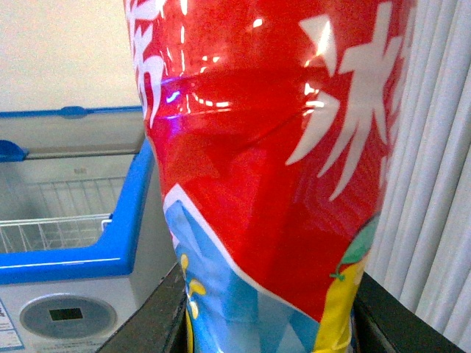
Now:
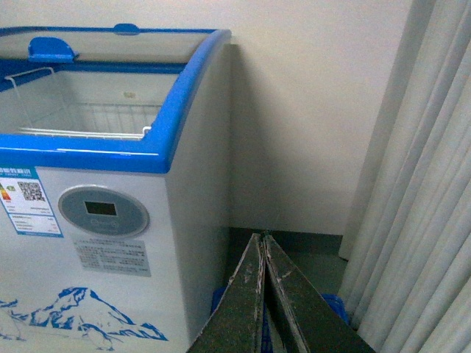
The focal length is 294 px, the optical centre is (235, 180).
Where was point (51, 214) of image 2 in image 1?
[11, 328]
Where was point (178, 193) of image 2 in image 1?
[142, 284]
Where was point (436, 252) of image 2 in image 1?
hidden
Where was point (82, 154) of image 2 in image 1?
[45, 267]
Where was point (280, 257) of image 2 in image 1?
on the gripper
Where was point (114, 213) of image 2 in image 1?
[80, 316]
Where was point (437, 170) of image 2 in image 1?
hidden
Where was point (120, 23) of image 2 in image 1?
[66, 105]
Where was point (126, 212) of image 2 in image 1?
[93, 314]
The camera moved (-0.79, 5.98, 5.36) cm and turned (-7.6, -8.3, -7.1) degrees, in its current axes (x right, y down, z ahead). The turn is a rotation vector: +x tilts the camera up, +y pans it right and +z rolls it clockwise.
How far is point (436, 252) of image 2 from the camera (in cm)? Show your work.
Match in image 1: hidden, so can't triangulate
Depth by eye ≈ 53.4 cm
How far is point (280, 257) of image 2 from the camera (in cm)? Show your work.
Match in image 1: it moves with the camera, so can't triangulate
Depth by eye ≈ 8.5 cm
